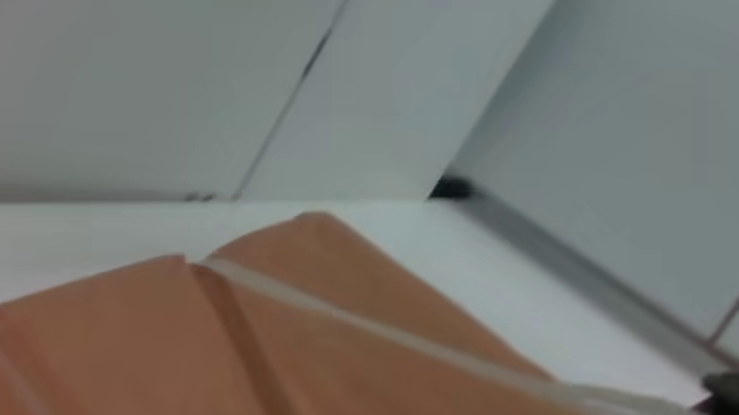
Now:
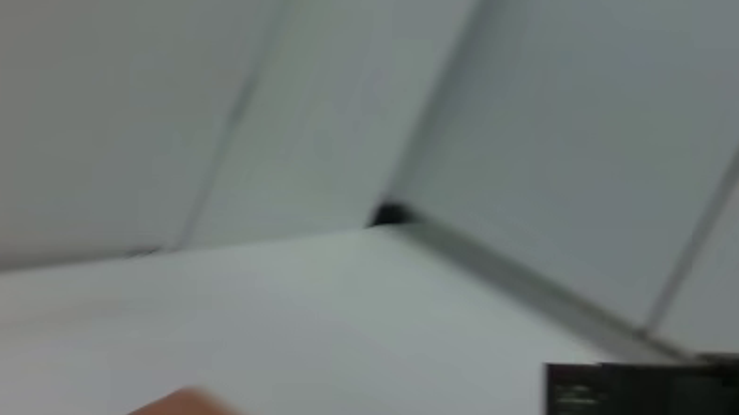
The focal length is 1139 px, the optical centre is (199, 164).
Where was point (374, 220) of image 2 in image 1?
[436, 192]
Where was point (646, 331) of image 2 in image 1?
[711, 340]
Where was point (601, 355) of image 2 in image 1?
[660, 360]
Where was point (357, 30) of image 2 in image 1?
out of view
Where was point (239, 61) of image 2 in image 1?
[321, 11]
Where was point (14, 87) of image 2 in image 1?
[87, 13]
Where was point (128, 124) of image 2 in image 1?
[199, 66]
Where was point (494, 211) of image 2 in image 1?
[564, 197]
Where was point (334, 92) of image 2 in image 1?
[415, 56]
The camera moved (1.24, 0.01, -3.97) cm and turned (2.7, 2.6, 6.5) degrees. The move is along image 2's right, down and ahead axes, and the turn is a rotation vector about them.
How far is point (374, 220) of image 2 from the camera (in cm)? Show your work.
In image 1: (436, 192)
Lens distortion: small
Corrected for the turn = (436, 192) rotated by (-2.7, -2.6, -6.5) degrees = (388, 221)
Parallax in x = 388 - 374 = 14 px
Pixels from centre = 388 - 199 = 189 px
Depth = (focal length · move right - pixels from centre · move ahead) / parallax = (1139 · 1.24 - 189 · (-3.97)) / 14 = (1412.36 - (-750.33)) / 14 = 2162.69 / 14 = 154.5 cm
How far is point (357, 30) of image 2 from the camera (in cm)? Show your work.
In image 1: out of view, so can't triangulate
Estimated depth ≈ 122.3 cm
